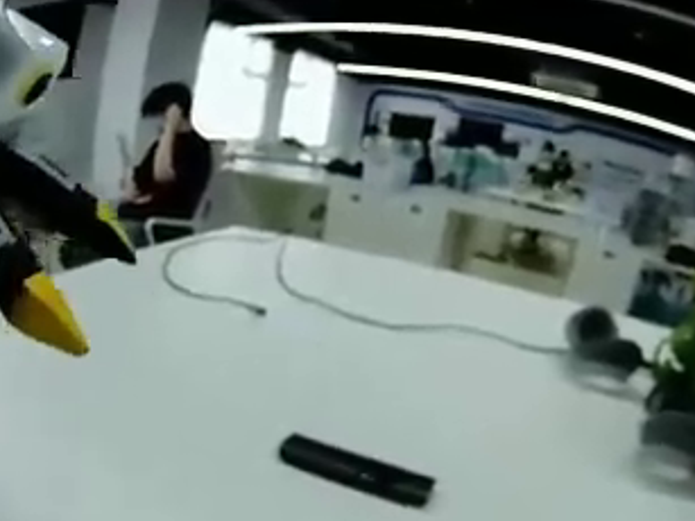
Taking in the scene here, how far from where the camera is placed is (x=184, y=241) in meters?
1.196

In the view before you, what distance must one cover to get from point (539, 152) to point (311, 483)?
13.490 feet

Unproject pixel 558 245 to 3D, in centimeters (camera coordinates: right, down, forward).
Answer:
(133.2, -11.9, 285.9)

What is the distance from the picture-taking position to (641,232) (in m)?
2.728

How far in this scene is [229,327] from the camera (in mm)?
713

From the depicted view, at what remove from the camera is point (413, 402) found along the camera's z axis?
21.87 inches

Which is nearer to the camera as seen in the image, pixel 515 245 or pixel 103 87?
pixel 515 245

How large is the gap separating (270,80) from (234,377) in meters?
4.673

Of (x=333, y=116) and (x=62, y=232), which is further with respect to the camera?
(x=333, y=116)

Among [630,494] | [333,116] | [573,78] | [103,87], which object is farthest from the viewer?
[333,116]

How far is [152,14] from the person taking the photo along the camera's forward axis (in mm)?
3384

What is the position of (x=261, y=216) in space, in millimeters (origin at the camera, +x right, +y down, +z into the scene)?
(-654, -340, 3585)

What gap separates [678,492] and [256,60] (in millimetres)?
4969

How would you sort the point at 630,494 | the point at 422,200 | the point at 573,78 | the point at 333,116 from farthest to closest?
the point at 333,116, the point at 573,78, the point at 422,200, the point at 630,494

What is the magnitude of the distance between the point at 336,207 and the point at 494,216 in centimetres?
97.0

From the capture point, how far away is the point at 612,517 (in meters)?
0.358

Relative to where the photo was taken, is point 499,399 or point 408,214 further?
point 408,214

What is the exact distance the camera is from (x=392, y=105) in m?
4.542

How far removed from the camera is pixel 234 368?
23.41 inches

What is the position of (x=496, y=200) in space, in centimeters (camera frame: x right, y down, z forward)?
(90.2, -38.4, 283.8)

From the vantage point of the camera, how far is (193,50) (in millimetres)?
3895

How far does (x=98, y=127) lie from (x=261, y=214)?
70.12 inches

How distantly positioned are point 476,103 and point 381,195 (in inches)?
80.15
